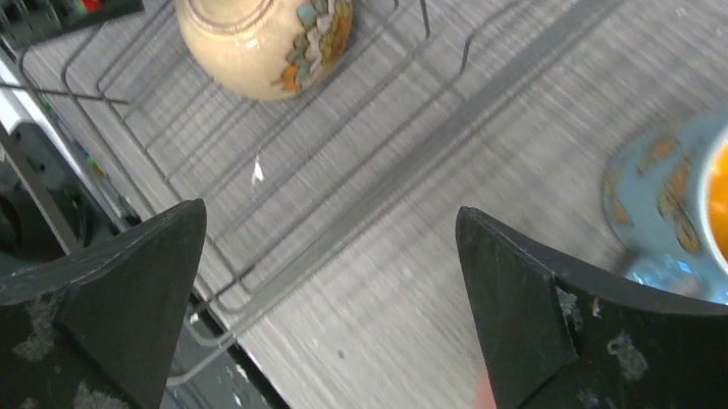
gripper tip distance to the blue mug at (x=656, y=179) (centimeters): 15.6
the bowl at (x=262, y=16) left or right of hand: left
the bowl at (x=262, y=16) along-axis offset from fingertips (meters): 0.133
